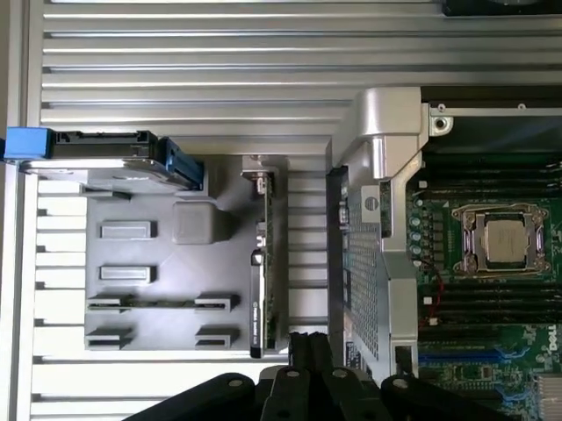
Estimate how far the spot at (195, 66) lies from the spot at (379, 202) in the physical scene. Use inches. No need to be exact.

The distance is about 11 in.

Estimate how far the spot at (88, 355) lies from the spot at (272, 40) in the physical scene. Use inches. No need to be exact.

The distance is about 16 in.

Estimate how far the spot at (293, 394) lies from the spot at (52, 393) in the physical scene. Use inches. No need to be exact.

The distance is about 16 in.

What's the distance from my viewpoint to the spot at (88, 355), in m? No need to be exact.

Its depth is about 0.37 m.

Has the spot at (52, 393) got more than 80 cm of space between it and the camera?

no

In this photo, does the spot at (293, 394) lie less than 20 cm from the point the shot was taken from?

yes

